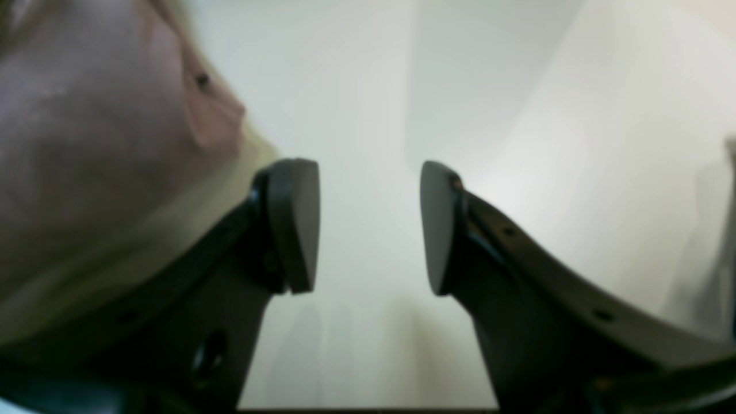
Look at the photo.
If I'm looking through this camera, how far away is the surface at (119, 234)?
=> 14.9 cm
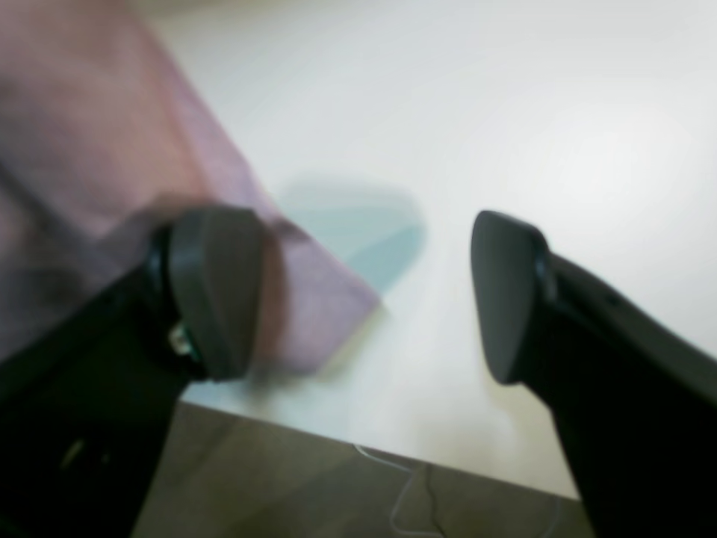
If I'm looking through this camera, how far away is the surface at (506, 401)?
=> 15.6 cm
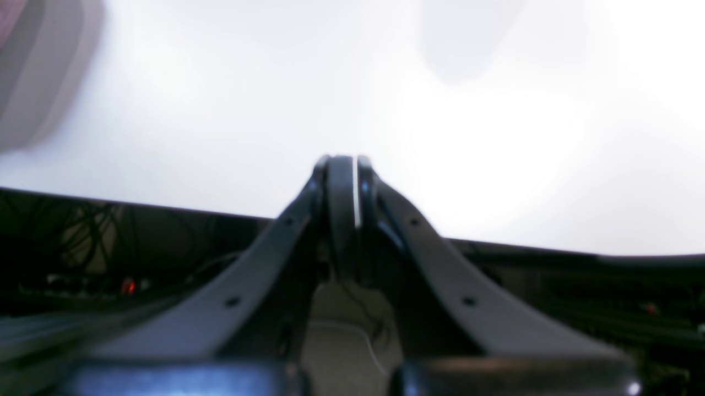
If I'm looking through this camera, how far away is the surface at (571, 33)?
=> 29.7 cm
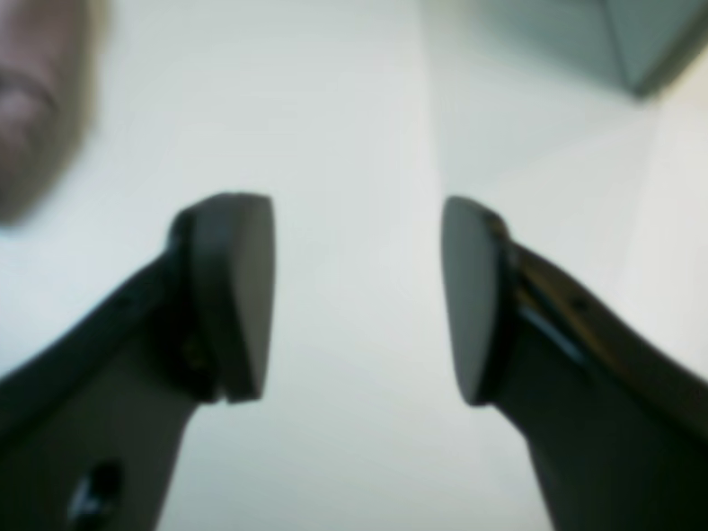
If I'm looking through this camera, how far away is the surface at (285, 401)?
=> 26.2 cm
